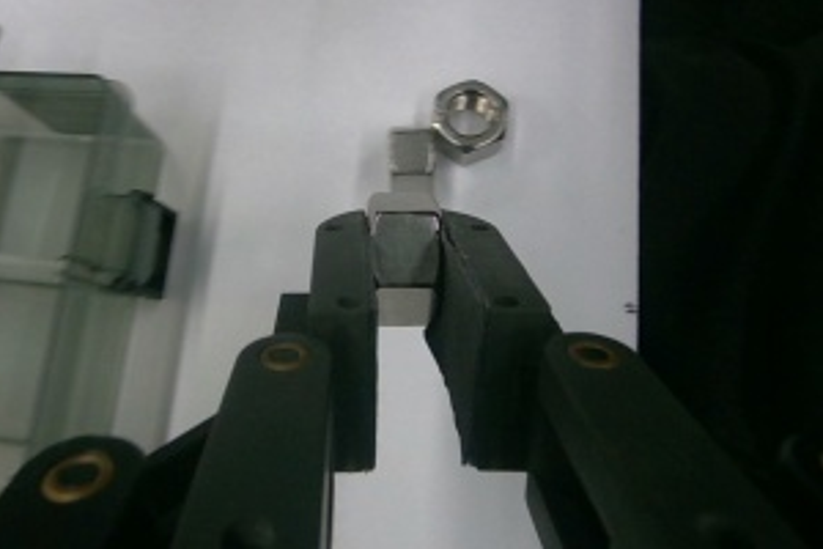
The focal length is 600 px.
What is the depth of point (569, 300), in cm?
16.9
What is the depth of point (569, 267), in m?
0.171
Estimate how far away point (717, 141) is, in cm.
26.8
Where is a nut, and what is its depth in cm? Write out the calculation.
Pixel: (467, 100)
Opposite edges: (469, 80), (469, 163)
Size in the image = 163 − 80 = 83 px
Real size ≈ 2.4 cm
Distance from the camera = focal length × real size ÷ size in the image = 600 × 2.4 ÷ 83 = 17.3 cm
